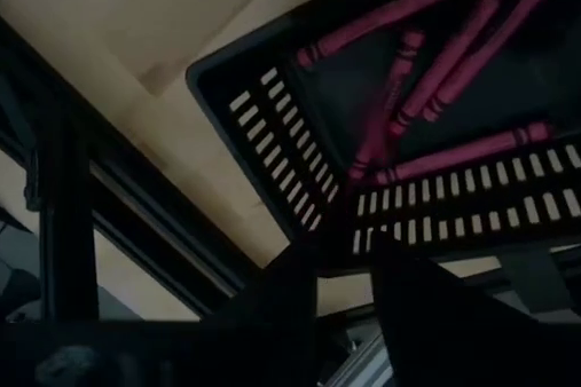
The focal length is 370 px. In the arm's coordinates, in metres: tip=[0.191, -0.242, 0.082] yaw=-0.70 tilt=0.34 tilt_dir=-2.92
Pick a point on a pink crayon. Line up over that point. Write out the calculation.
Pink crayon: pixel (509, 140)
Spot straight below the gripper: (371, 120)
Gap right in the image ≈ 0.062 m
Gap up in the image ≈ -0.001 m
Image right, in the arm's axes = (cos(yaw), sin(yaw)) = (cos(-0.70), sin(-0.70)) = (0.765, -0.644)
Image up, in the arm's axes = (-sin(yaw), cos(yaw)) = (0.644, 0.765)
Move = gap right * image right + gap up * image up = 0.062 * (0.765, -0.644) + (-0.001) * (0.644, 0.765) = (0.047, -0.041) m
Goal = tip + move = (0.191, -0.242) + (0.047, -0.041) = (0.238, -0.283) m
Distance to move = sqrt(0.047^2 + (-0.041)^2) = 0.062 m
Lined up already (within 0.02 m)? 0.062 >= 0.02, so no
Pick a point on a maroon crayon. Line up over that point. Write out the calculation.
Maroon crayon: pixel (413, 39)
Spot straight below the gripper: (371, 120)
Gap right in the image ≈ 0.014 m
Gap up in the image ≈ 0.039 m
Image right, in the arm's axes = (cos(yaw), sin(yaw)) = (cos(-0.70), sin(-0.70)) = (0.765, -0.644)
Image up, in the arm's axes = (-sin(yaw), cos(yaw)) = (0.644, 0.765)
Move = gap right * image right + gap up * image up = 0.014 * (0.765, -0.644) + 0.039 * (0.644, 0.765) = (0.036, 0.021) m
Goal = tip + move = (0.191, -0.242) + (0.036, 0.021) = (0.227, -0.221) m
Distance to move = sqrt(0.036^2 + 0.021^2) = 0.042 m
Lined up already (within 0.02 m)? 0.042 >= 0.02, so no
